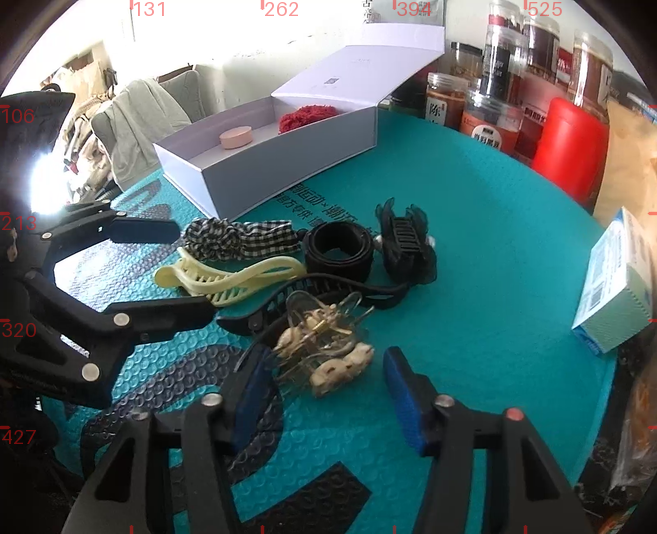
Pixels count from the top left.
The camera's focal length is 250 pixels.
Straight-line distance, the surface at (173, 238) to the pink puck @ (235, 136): 0.238 metres.
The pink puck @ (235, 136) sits 0.307 metres from the camera.
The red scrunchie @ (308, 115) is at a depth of 0.241 metres.
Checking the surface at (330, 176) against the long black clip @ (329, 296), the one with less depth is the long black clip @ (329, 296).
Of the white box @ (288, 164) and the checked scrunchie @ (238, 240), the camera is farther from the white box.
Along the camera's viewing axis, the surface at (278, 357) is 0.109 metres out.
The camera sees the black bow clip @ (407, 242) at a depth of 0.142 metres.
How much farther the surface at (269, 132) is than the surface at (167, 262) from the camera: 0.172 metres.
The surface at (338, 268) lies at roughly 0.135 metres from the camera.
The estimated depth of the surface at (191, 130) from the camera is 0.298 metres.
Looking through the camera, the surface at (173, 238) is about 0.153 metres away.
